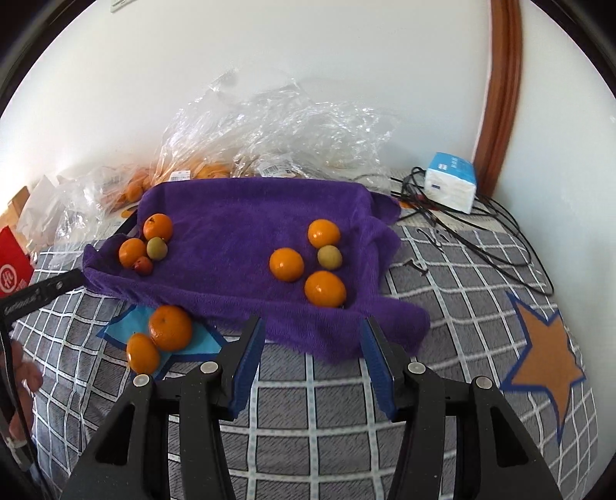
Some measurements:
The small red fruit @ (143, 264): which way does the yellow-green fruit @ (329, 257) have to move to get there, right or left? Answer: left
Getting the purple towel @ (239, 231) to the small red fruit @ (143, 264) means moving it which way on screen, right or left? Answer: left
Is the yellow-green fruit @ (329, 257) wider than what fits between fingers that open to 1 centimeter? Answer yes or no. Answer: yes
